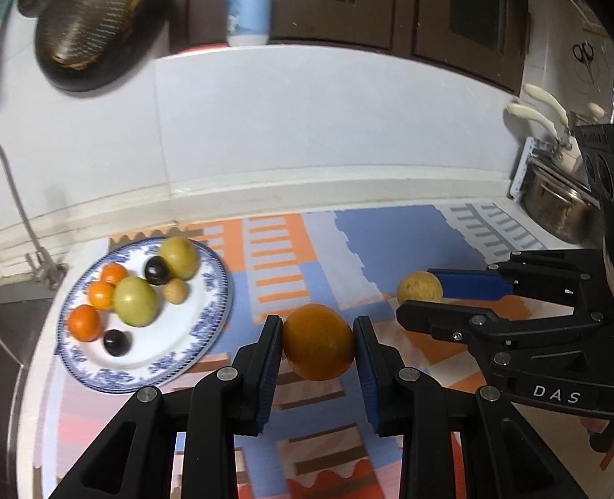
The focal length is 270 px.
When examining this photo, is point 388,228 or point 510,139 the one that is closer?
point 388,228

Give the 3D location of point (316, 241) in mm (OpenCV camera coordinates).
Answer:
(12, -10, 352)

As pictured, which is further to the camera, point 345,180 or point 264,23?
point 345,180

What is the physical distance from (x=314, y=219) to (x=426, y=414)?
1.122 ft

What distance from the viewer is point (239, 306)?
264 mm

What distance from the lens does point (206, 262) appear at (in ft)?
0.974

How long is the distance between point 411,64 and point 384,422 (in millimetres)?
443

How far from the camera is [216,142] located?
0.344 meters

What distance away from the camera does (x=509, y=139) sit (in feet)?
1.468

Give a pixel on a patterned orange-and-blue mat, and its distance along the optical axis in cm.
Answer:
(410, 241), 36.1 cm

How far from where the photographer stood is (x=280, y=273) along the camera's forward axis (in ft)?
0.998

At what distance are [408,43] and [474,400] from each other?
1.706 feet

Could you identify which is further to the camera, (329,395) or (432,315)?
(329,395)

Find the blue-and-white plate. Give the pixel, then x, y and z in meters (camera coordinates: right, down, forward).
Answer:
(205, 330), at (-0.090, 0.071, 0.224)

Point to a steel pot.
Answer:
(552, 205)

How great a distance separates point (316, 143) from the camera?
382mm

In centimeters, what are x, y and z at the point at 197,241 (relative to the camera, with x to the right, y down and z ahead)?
(-13.7, -1.0, 32.5)

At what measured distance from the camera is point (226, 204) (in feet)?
1.280

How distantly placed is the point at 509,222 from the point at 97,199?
2.354 ft

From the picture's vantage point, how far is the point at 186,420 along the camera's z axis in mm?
63
